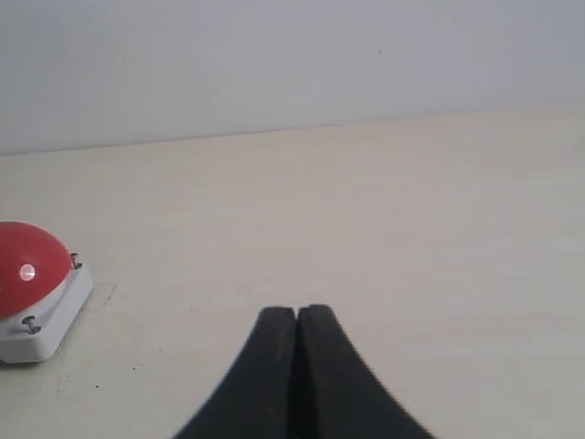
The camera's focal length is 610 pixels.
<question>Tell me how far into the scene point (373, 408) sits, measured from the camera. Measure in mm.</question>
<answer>83</answer>
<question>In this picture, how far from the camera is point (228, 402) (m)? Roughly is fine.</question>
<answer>0.08</answer>
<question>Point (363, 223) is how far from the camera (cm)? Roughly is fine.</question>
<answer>53</answer>
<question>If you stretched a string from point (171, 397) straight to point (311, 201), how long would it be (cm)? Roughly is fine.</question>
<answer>24</answer>
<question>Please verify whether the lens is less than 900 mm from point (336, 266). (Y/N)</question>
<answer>Y</answer>
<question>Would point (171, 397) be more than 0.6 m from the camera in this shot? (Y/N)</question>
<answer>N</answer>
